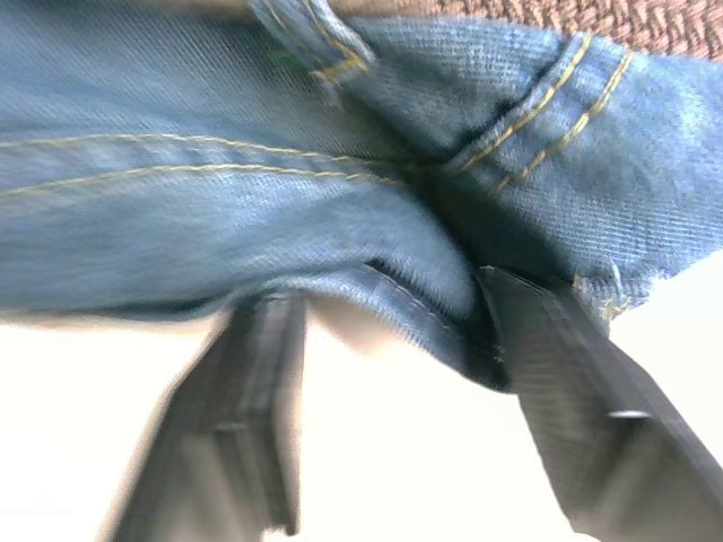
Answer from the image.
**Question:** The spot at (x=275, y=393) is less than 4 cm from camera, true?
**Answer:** No

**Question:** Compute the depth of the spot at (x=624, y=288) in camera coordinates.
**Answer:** The camera depth at the spot at (x=624, y=288) is 8.7 cm.

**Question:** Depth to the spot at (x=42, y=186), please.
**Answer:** Relative to the camera, the spot at (x=42, y=186) sits at a depth of 7.6 cm.

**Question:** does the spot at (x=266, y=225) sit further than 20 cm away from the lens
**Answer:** No

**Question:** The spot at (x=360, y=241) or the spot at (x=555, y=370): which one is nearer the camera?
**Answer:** Of the spot at (x=360, y=241) and the spot at (x=555, y=370), the one in front from the camera's view is the spot at (x=555, y=370).

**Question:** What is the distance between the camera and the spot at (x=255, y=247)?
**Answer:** The distance between the lens and the spot at (x=255, y=247) is 8.7 cm.

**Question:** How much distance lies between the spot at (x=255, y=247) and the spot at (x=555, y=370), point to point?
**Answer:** The spot at (x=255, y=247) and the spot at (x=555, y=370) are 5.8 cm apart.

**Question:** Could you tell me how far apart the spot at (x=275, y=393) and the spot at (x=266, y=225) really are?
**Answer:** Between the spot at (x=275, y=393) and the spot at (x=266, y=225), the distance is 3.6 cm.

